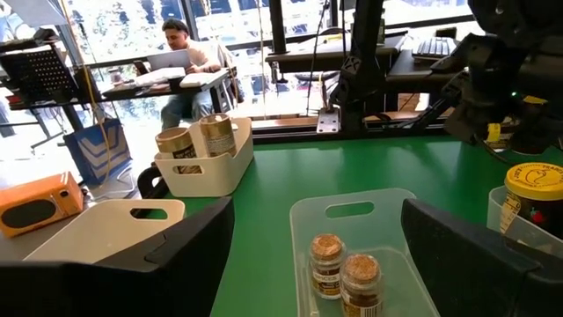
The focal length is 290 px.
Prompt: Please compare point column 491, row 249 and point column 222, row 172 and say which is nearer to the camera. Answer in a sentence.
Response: Between point column 491, row 249 and point column 222, row 172, the one closer to the camera is point column 491, row 249.

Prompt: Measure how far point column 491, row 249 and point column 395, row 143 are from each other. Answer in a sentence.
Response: The real-world distance between point column 491, row 249 and point column 395, row 143 is approximately 57.9 cm.

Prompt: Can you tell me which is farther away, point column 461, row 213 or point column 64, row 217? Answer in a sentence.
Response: When point column 461, row 213 and point column 64, row 217 are compared by camera distance, the farther is point column 64, row 217.

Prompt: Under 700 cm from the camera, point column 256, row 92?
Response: yes

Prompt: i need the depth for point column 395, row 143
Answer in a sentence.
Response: In this image, the depth of point column 395, row 143 is roughly 60.9 cm.

